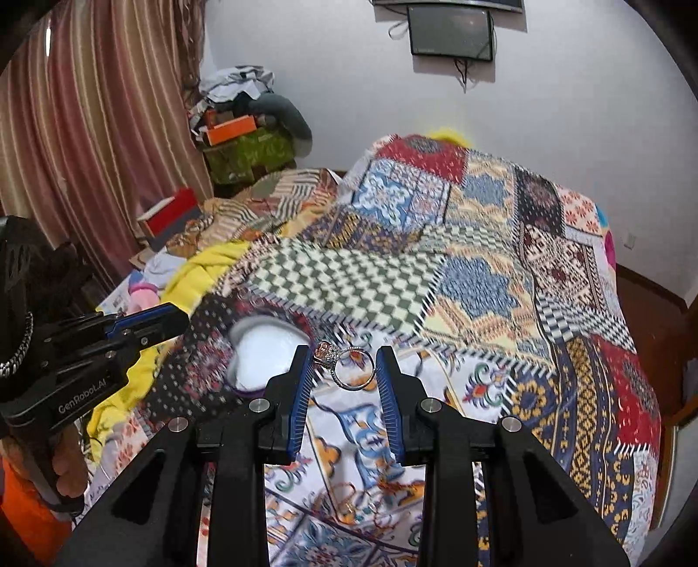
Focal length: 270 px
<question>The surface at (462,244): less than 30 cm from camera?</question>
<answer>no</answer>
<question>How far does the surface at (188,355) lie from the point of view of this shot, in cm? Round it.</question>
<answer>34 cm</answer>
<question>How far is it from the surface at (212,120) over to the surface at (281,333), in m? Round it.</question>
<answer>1.57 m</answer>
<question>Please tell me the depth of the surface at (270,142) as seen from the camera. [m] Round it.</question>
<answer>1.44 m</answer>
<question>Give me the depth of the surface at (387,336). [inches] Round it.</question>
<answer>11 in</answer>
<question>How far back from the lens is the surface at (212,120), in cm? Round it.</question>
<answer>124 cm</answer>
